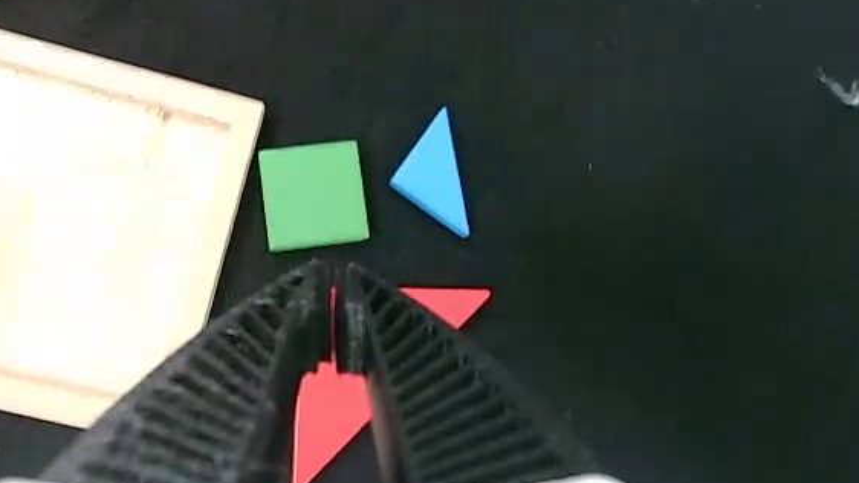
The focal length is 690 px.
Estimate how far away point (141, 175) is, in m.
0.245
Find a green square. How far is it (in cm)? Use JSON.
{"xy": [314, 194], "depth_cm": 24.3}
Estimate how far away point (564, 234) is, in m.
0.260
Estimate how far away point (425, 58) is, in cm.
26.6
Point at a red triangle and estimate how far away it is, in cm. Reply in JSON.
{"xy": [324, 422], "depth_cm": 23.6}
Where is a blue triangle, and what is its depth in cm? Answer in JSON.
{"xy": [436, 175], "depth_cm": 25.0}
